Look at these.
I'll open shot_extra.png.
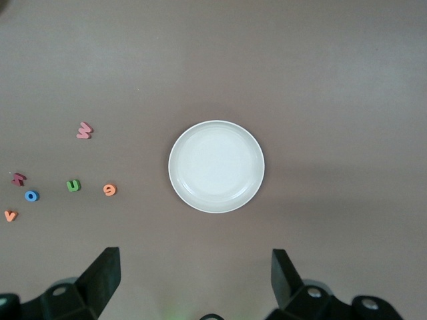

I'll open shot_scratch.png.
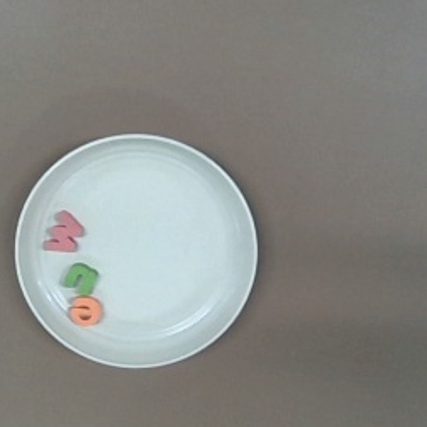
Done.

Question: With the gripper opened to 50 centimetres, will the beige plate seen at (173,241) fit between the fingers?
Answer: Yes

